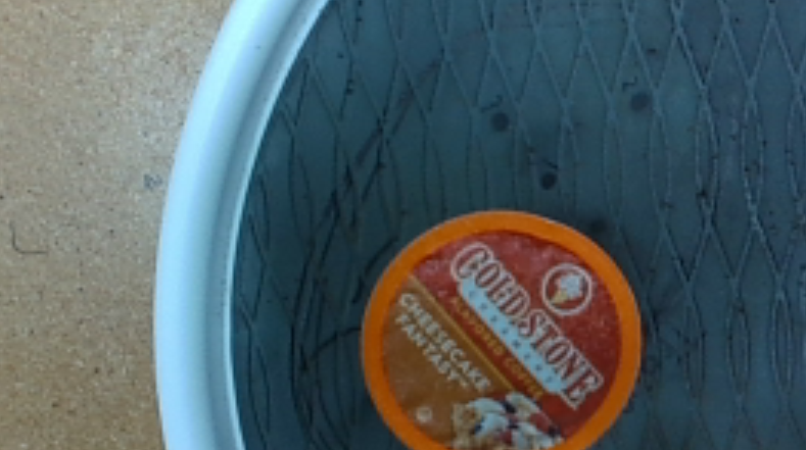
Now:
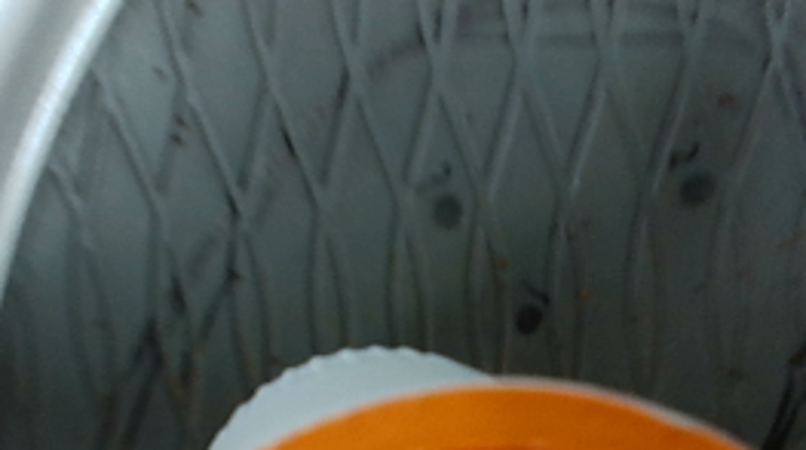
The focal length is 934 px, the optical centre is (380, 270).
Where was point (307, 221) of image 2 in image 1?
[422, 132]
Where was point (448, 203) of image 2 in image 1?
[501, 117]
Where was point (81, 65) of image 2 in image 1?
[299, 54]
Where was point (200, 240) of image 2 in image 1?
[363, 146]
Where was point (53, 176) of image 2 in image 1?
[283, 115]
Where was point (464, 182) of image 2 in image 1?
[508, 105]
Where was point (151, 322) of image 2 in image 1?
[334, 194]
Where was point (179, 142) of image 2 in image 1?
[350, 92]
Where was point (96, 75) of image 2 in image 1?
[307, 59]
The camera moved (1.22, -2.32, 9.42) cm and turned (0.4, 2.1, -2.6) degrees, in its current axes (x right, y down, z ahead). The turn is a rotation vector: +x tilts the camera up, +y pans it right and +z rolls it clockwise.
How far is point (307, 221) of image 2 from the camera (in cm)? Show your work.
In image 1: (422, 132)
Lens distortion: small
Without the rotation = (422, 132) rotated by (-0.4, -2.1, 2.6) degrees = (394, 140)
Parallax in x = 394 - 307 = 87 px
Pixels from centre = 394 - 380 = 14 px
Depth = (focal length · move right - pixels from centre · move ahead) / parallax = (934 · 1.22 - 14 · 9.42) / 87 = (1139.48 - 131.88) / 87 = 1007.6 / 87 = 11.6 cm
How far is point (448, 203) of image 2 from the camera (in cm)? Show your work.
In image 1: (501, 117)
Lens distortion: small
Without the rotation = (501, 117) rotated by (-0.4, -2.1, 2.6) degrees = (473, 129)
Parallax in y = 129 - 203 = -74 px
Pixels from centre = 129 - 270 = -141 px
Depth = (focal length · move down - pixels from centre · move ahead) / parallax = (934 · (-2.32) - (-141) · 9.42) / (-74) = (-2166.88 - (-1328.22)) / (-74) = -838.66 / (-74) = 11.3 cm
